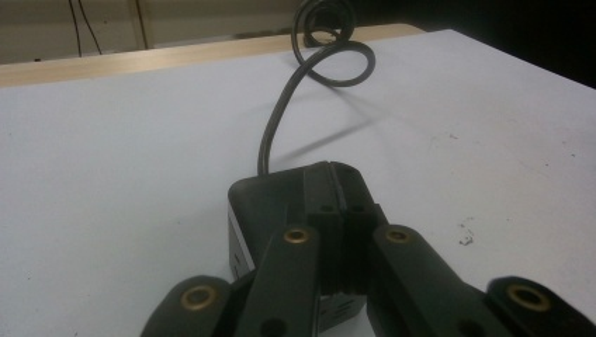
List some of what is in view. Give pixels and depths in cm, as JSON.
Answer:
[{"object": "black power cube", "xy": [271, 204], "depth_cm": 13.0}, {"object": "white table", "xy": [106, 162], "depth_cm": 21.5}]

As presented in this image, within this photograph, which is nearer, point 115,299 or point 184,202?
point 115,299

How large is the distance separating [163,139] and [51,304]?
0.428 feet

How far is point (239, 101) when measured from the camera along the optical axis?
0.964ft

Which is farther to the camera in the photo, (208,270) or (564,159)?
(564,159)

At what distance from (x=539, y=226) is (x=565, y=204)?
48 millimetres

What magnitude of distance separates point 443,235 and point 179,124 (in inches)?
8.71

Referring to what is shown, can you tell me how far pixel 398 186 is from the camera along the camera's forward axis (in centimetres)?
23.7

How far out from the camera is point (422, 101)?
34.4 cm

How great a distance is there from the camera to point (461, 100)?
0.361 m

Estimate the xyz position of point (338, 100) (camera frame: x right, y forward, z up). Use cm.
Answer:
(4.4, 32.0, 7.1)

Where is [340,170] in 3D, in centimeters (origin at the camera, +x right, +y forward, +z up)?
(1.6, 10.9, -0.1)

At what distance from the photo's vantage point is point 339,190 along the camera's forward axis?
0.302 feet

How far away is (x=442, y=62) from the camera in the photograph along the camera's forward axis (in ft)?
1.450

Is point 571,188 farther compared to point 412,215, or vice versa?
point 571,188

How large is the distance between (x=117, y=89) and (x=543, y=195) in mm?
386

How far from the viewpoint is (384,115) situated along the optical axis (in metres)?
0.311

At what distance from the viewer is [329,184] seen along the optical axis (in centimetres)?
9.5
